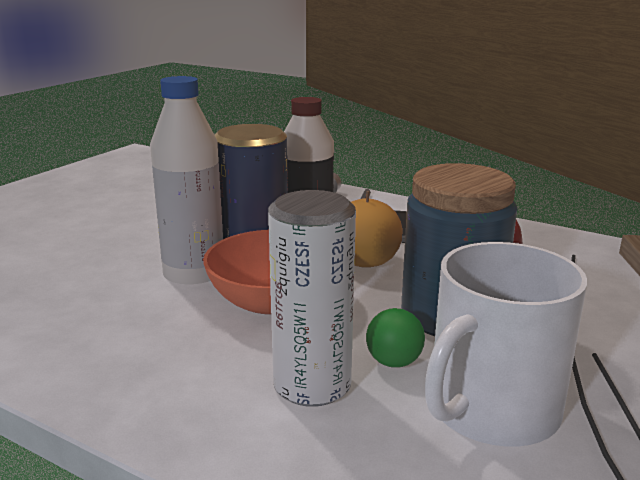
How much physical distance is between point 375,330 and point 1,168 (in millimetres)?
3481

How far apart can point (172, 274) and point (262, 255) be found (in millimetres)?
81

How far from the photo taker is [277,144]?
59.5cm

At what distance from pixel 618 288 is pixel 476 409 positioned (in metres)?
0.26

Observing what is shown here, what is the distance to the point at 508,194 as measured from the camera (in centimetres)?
48.2

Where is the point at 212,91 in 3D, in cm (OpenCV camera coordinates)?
(-83.8, -115.8, 530.6)

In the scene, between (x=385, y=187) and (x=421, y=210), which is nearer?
(x=421, y=210)

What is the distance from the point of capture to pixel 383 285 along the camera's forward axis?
0.60 metres

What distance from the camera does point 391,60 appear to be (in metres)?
4.48

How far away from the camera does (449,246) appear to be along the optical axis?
1.592 ft

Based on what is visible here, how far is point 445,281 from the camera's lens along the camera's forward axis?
404 millimetres

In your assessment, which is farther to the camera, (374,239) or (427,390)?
(374,239)

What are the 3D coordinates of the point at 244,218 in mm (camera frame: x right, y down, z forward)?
(-68, -19, 610)

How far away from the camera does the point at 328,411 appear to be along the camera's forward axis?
44.1 cm

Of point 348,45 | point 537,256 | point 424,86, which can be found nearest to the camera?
point 537,256

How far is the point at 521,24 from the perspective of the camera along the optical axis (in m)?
3.46

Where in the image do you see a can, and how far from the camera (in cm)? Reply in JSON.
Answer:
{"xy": [312, 295], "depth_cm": 40.7}

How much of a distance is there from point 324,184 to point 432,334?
223 mm
